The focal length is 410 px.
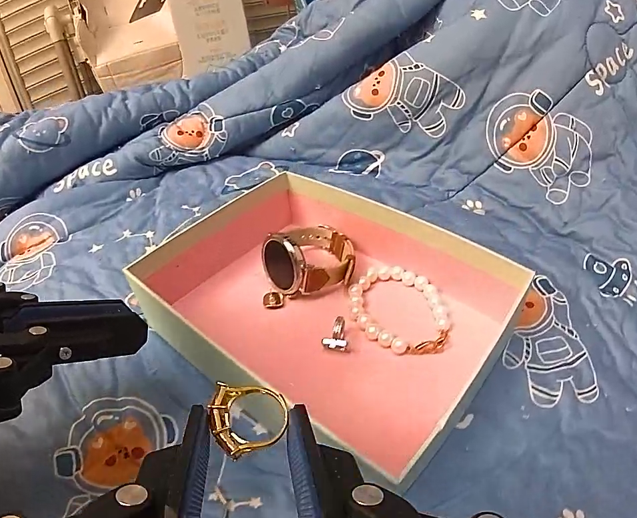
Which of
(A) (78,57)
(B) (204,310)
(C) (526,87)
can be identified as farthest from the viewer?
(A) (78,57)

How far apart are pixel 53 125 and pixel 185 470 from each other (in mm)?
405

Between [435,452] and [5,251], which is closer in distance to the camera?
[435,452]

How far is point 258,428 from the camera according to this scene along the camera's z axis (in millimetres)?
198

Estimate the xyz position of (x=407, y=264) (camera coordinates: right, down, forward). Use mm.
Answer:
(61, 3, 278)

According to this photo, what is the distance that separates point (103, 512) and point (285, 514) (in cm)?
12.8

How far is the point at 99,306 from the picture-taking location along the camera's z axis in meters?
0.159

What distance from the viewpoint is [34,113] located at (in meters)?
0.372

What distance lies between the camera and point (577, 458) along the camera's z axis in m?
0.173

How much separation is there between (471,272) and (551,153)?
0.537ft

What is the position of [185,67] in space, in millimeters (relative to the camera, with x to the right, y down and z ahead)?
(-204, -323, 604)

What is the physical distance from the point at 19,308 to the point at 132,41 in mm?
1260

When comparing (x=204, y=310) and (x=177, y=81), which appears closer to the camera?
(x=204, y=310)

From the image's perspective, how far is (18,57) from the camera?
105.0 cm

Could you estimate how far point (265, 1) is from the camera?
2.435 ft

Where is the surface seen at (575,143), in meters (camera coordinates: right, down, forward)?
(0.230, -0.106, 0.301)

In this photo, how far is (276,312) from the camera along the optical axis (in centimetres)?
26.4

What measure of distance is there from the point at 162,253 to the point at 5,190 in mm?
247

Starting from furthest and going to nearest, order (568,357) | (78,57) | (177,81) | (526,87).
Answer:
(78,57)
(177,81)
(526,87)
(568,357)

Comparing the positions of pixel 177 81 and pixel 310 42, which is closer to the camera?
pixel 310 42

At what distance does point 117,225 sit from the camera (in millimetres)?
337

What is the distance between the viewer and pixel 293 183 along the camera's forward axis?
0.315 m

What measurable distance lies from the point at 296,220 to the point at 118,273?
0.490 ft
